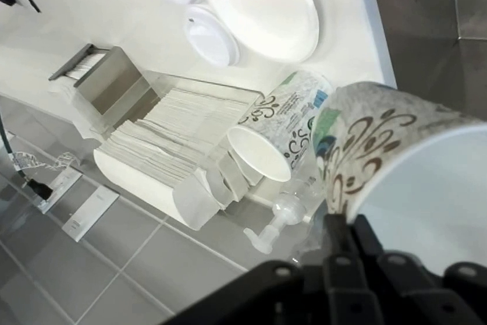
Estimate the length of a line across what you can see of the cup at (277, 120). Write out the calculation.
Actual size ≈ 12.4 cm
Edge pixels: (252, 167), (305, 71)
Size in pixels = √((305 − 252)² + (167 − 71)²) = 110 px
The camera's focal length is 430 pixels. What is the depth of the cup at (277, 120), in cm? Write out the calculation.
Distance = focal length × actual size ÷ size in pixels = 430 × 12.4 ÷ 110 = 48.5 cm
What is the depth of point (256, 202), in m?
0.648
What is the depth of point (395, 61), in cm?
43.8
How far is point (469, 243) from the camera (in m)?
0.198
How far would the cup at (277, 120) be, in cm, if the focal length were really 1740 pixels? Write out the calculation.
Distance = focal length × actual size ÷ size in pixels = 1740 × 12.4 ÷ 110 = 196.1 cm
